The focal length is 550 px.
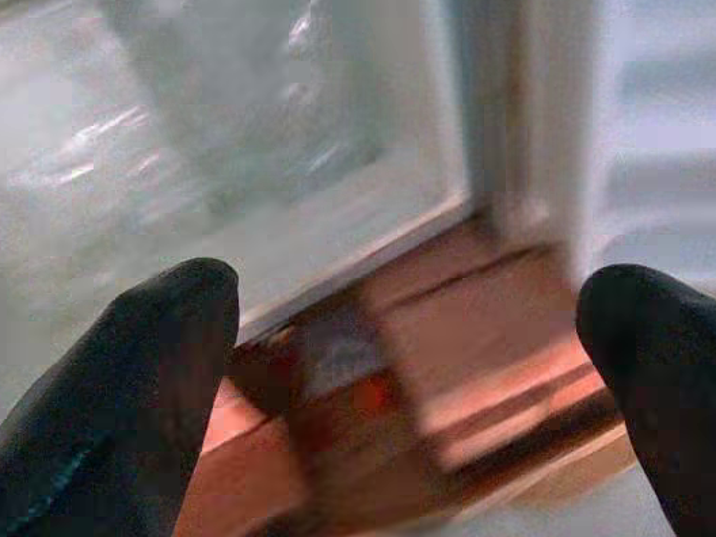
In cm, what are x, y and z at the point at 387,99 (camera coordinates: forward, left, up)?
(42.9, -2.3, 13.2)

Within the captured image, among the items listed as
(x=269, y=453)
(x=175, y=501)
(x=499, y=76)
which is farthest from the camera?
(x=269, y=453)

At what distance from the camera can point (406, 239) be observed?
0.453 m

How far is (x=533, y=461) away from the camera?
0.486 metres

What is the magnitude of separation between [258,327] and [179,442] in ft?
1.188

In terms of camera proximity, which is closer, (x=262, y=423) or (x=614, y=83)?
(x=614, y=83)

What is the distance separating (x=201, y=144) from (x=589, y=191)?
0.280m

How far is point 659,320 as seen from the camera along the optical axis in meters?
0.077

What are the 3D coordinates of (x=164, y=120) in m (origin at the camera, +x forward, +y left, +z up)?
(0.393, 0.136, 0.105)

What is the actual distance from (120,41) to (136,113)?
2.02 inches

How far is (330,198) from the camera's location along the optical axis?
1.541ft

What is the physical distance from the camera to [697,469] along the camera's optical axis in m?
0.070

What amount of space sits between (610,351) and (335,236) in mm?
364

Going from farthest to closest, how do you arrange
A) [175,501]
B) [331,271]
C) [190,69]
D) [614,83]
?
[331,271]
[190,69]
[614,83]
[175,501]

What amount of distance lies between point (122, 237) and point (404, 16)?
10.67 inches

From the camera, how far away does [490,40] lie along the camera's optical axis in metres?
0.289

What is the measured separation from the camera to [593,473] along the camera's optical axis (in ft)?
1.685

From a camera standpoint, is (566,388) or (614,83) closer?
(614,83)

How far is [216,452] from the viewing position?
0.542m

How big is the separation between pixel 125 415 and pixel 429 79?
0.338 metres

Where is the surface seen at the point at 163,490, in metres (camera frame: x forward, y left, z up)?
(0.074, 0.026, -0.029)

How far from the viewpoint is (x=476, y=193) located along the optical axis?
407 millimetres

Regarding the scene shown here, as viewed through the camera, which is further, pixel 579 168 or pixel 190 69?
pixel 190 69
